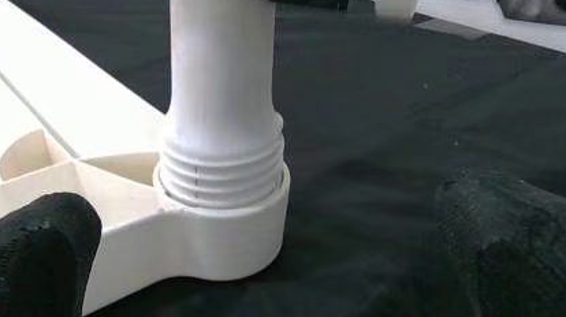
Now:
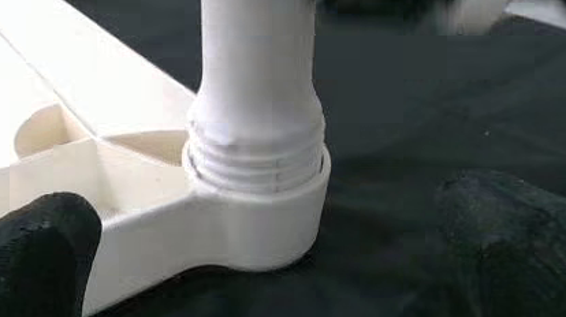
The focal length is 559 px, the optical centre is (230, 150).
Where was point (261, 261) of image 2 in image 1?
[227, 272]
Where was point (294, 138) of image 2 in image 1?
[256, 154]
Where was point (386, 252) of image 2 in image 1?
[349, 260]
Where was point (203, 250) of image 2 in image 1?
[174, 262]
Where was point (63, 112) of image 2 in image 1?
[46, 137]
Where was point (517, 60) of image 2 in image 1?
[488, 75]
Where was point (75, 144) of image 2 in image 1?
[56, 166]
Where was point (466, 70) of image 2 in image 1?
[439, 85]
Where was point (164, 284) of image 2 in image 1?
[139, 295]
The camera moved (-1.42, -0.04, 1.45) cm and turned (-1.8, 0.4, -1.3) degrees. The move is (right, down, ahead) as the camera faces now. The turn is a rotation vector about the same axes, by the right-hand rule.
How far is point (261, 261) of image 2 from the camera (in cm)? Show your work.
Same point in image 1: (227, 272)
Lens distortion: small
With the camera's turn undone = (227, 272) rotated by (1.8, -0.4, 1.3) degrees = (221, 254)
Parallax in x = 221 - 261 = -40 px
Pixels from centre = 221 - 230 = -9 px
Depth = (focal length * move right - pixels from centre * move ahead) / parallax = (559 * (-1.42) - (-9) * 1.45) / (-40) = (-793.78 - (-13.05)) / (-40) = -780.73 / (-40) = 19.5 cm
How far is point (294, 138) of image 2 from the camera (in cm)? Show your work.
Same point in image 1: (256, 154)
Lens distortion: small
With the camera's turn undone = (256, 154) rotated by (1.8, -0.4, 1.3) degrees = (252, 137)
Parallax in x = 252 - 294 = -42 px
Pixels from centre = 252 - 230 = 22 px
Depth = (focal length * move right - pixels from centre * move ahead) / parallax = (559 * (-1.42) - 22 * 1.45) / (-42) = (-793.78 - 31.9) / (-42) = -825.68 / (-42) = 19.7 cm
